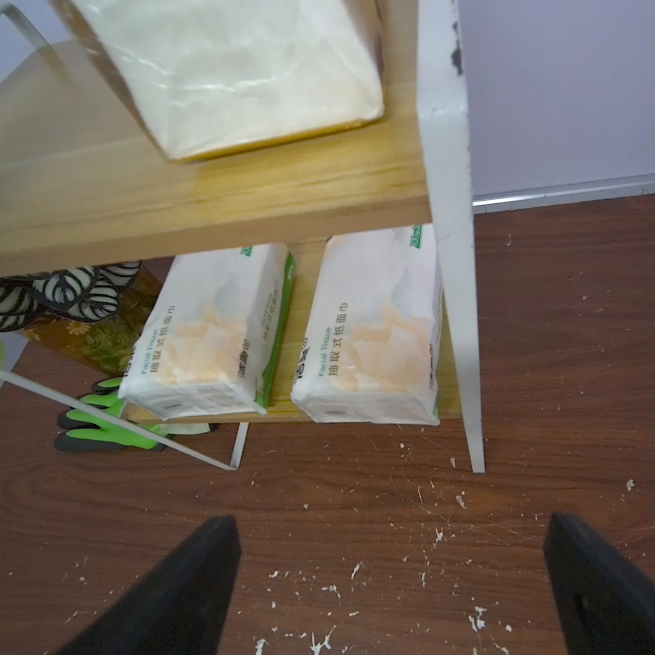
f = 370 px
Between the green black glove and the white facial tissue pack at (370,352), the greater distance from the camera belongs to the green black glove.
